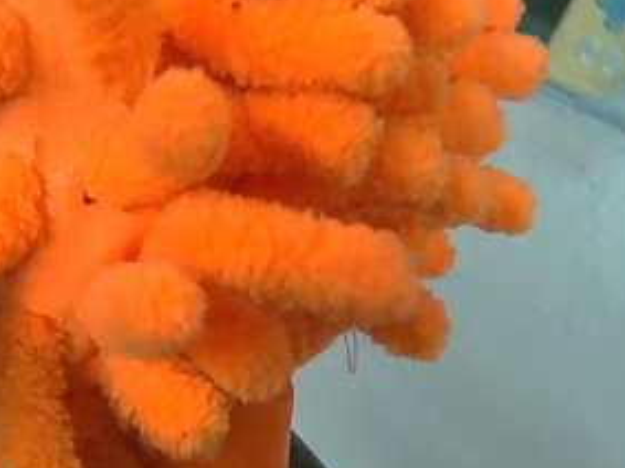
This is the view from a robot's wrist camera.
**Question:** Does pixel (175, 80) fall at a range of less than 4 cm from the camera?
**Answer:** no

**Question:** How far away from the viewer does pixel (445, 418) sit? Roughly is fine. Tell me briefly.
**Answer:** Around 34 cm.

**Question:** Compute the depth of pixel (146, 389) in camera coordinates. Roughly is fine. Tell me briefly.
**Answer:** Close to 8 cm.

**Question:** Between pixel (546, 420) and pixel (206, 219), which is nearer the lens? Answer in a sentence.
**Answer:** Pixel (206, 219) is nearer.

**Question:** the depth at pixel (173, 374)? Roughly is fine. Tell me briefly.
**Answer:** Around 8 cm.

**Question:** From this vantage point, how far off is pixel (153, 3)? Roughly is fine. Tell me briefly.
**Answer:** Roughly 8 cm from the viewpoint.

